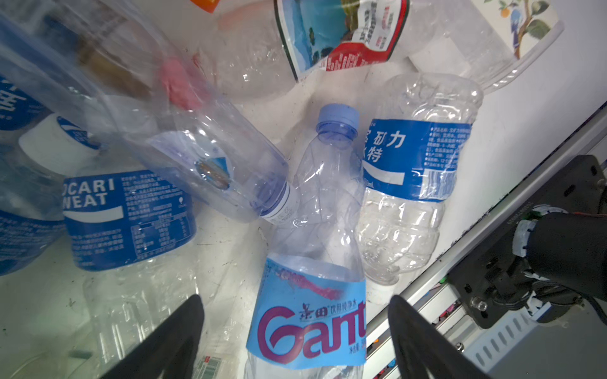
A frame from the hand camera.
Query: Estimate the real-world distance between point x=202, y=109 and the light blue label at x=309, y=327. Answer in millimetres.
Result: 121 mm
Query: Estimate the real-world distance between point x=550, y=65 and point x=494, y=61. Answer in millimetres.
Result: 166 mm
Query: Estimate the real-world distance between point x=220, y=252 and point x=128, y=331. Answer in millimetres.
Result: 72 mm
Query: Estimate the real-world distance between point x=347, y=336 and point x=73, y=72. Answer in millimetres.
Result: 170 mm
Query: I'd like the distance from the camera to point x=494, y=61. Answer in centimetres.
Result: 13.2 cm
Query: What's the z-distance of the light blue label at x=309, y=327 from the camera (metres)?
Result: 0.115 m
